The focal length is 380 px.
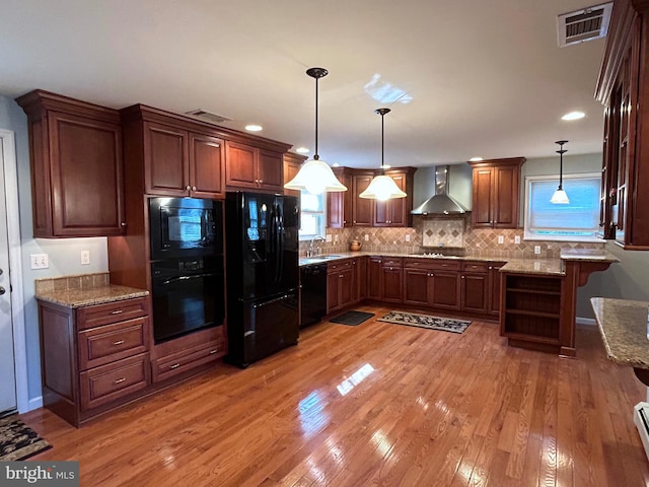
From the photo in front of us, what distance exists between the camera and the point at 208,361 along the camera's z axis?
361cm

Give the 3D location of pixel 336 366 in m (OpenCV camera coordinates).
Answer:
(0.12, 1.22, 3.76)

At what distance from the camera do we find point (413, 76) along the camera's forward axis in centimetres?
244

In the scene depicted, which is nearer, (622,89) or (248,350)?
(622,89)

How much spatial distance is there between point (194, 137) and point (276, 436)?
2.56 m

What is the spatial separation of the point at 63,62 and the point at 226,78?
2.98 ft

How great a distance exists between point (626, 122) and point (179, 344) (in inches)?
134

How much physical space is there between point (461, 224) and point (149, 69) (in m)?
5.09

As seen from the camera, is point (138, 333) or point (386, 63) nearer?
point (386, 63)

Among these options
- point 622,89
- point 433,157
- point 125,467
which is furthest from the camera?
point 433,157

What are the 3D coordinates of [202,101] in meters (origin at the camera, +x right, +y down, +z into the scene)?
(-0.93, -1.08, 2.90)

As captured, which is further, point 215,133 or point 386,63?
point 215,133

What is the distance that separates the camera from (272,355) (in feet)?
13.2

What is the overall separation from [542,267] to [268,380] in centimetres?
335

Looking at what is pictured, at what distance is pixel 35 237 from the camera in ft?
9.70

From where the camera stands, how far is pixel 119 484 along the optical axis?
2.08m

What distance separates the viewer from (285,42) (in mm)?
1974

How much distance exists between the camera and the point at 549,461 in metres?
2.27

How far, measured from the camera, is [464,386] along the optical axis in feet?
10.9

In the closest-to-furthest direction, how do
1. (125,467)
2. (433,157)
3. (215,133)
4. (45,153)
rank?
(125,467), (45,153), (215,133), (433,157)

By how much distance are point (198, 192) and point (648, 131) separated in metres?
3.12

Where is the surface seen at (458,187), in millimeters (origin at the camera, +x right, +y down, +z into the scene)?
(2144, -898, 6078)

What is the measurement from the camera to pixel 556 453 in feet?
7.72
